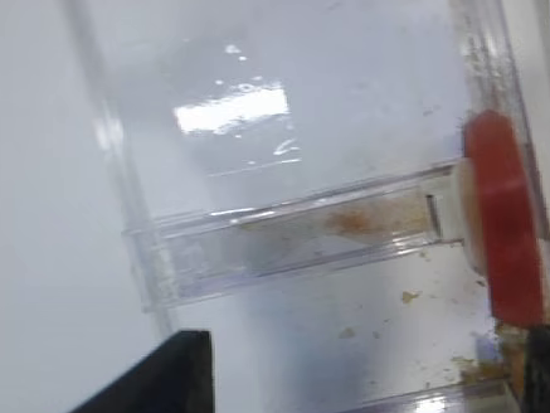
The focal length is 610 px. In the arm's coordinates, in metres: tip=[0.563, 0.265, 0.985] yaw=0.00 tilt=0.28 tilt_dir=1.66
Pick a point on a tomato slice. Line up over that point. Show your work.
Tomato slice: pixel (490, 141)
Spot straight below the gripper: (371, 257)
Offset right in the picture: about 0.041 m
Offset up in the picture: about 0.049 m
Picture right, in the arm's axes = (cos(yaw), sin(yaw)) = (cos(0.00), sin(0.00)) = (1.000, 0.000)
Picture up, in the arm's axes = (-sin(yaw), cos(yaw)) = (0.000, 1.000)
Move = offset right * picture right + offset up * picture up = 0.041 * (1.000, 0.000) + 0.049 * (0.000, 1.000) = (0.041, 0.049) m
Target = tip + move = (0.563, 0.265) + (0.041, 0.049) = (0.604, 0.314) m
Length of the move = sqrt(0.041^2 + 0.049^2) = 0.064 m
Lined up to begin with (within 0.02 m)? 0.064 >= 0.02, so no
